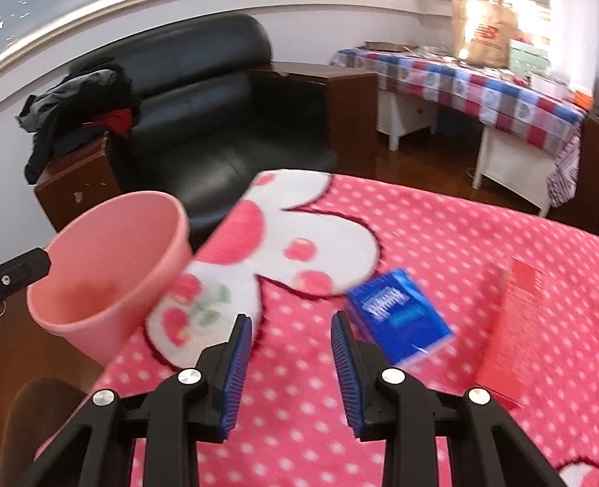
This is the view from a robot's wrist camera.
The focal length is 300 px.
How far from the camera would you say the surface at x=321, y=80 is?
1. 67.3 centimetres 2. 135.5 centimetres 3. 192.3 centimetres 4. 95.5 centimetres
1. 67.3 centimetres

How far from the camera would you say the pink polka-dot blanket near x=313, y=431 is?
1. 29.7 centimetres 2. 16.4 centimetres
2. 16.4 centimetres

How far from the camera would you say the red carton near x=514, y=331 is?
1. 17.1 centimetres 2. 11.6 centimetres
1. 17.1 centimetres

